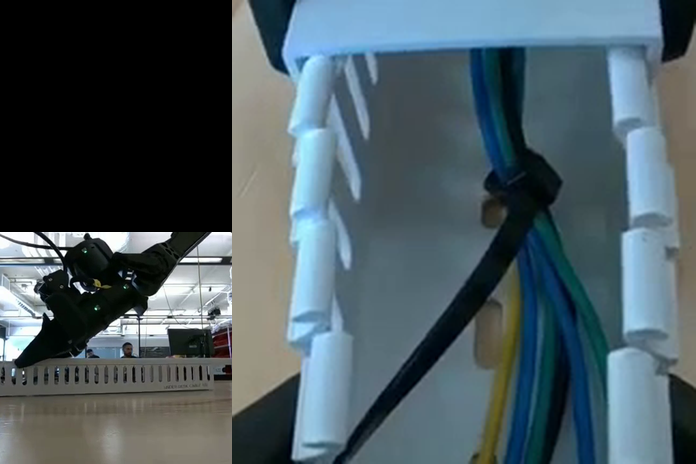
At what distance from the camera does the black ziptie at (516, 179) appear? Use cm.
Roughly 13.7 cm from the viewpoint.
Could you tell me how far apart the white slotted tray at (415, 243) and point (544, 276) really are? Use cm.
Approximately 3.0 cm.
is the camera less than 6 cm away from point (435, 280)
No.
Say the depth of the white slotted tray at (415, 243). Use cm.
Looks like 15.1 cm.
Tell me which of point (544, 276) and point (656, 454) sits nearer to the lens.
Point (656, 454) is the nearer one.
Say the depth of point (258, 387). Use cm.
That's 14.3 cm.
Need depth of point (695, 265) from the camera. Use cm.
It's roughly 15.8 cm from the lens.
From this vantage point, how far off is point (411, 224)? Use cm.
The depth is 15.4 cm.
